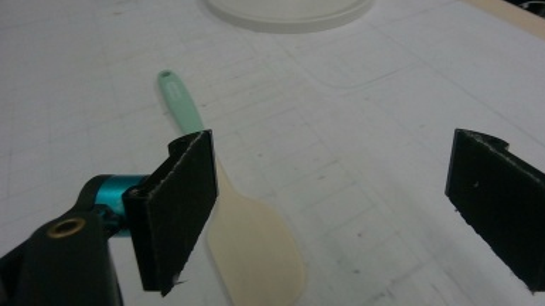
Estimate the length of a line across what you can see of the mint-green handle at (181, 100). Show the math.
Physical size ~ 1.8 cm
Edges: (168, 107), (190, 96)
Size in the image = sqrt((190 - 168)**2 + (107 - 96)**2) = 25 px
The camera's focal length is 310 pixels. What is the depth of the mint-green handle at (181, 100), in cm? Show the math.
Depth = focal length * physical size / size in the image = 310 * 1.8 / 25 = 22.3 cm
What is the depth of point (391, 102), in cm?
24.0
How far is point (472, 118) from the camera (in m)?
0.23
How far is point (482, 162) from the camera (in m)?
0.09
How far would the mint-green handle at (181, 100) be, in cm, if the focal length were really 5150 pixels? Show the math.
Depth = focal length * physical size / size in the image = 5150 * 1.8 / 25 = 370.8 cm
